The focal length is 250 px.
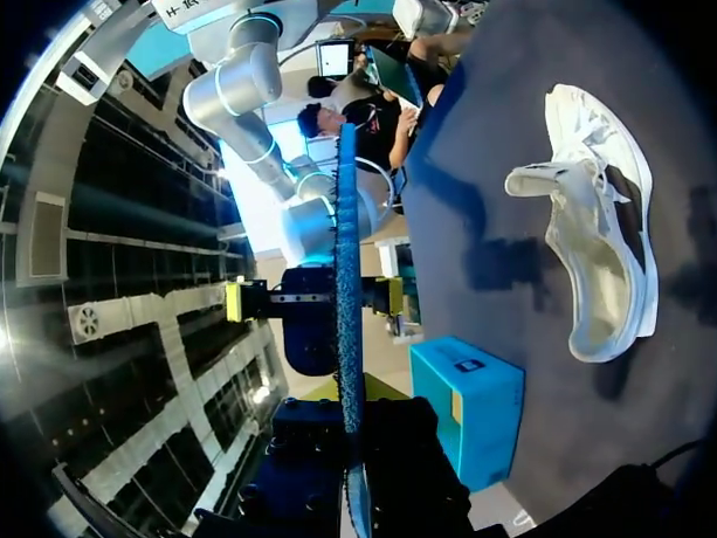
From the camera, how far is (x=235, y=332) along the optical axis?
5813 mm

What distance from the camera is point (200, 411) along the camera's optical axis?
377.3 cm

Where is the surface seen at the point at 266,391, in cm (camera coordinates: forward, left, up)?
(649.1, 281.6, -368.9)

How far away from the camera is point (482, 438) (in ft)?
1.11

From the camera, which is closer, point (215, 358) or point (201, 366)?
point (201, 366)

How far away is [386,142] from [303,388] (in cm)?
257.6

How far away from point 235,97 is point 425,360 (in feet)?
2.25

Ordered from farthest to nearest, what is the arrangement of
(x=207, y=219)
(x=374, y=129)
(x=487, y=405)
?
(x=207, y=219) → (x=374, y=129) → (x=487, y=405)

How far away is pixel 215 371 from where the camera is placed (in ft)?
15.38

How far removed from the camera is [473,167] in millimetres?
454

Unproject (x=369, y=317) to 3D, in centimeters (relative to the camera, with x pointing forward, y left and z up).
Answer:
(249.6, -10.8, -49.5)

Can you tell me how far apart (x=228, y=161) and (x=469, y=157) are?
1741 millimetres

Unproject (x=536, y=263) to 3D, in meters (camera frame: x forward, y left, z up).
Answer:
(0.320, -0.282, 0.012)

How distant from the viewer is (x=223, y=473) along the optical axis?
3.53 metres

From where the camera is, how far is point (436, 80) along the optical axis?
0.97 m

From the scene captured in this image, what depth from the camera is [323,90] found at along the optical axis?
5.624 feet

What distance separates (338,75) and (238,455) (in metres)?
7.59

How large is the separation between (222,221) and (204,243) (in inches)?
39.92

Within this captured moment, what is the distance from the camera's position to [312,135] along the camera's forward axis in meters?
1.30

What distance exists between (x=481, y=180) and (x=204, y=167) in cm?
672.6

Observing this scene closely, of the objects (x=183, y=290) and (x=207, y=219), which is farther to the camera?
(x=207, y=219)

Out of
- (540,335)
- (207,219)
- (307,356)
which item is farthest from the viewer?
(207,219)

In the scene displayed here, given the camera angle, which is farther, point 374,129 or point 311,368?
point 374,129
